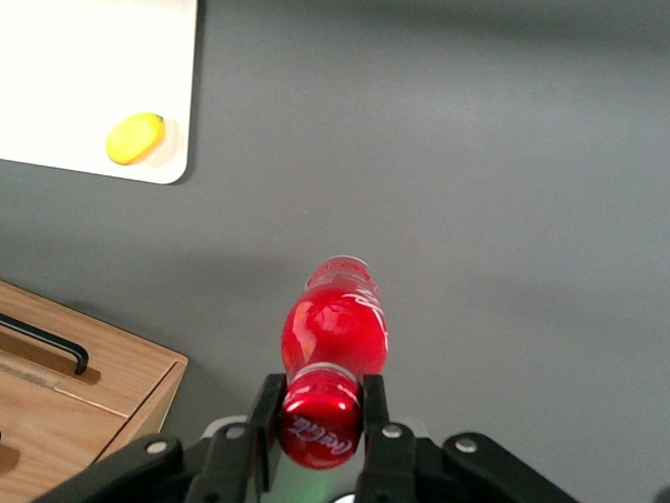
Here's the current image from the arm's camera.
From where the picture was taken, point (x=439, y=471) is about 0.099 meters away.
From where the picture was taken, point (x=399, y=265) is about 0.627 meters away.
From where the picture was taken, point (x=171, y=452) is about 0.102 meters away.
From where the picture was taken, point (x=404, y=1) is about 0.538 meters away.
From where the picture was taken, point (x=602, y=378) is about 0.671 meters away.
From where the picture was taken, point (x=325, y=92) is about 0.567 meters away.
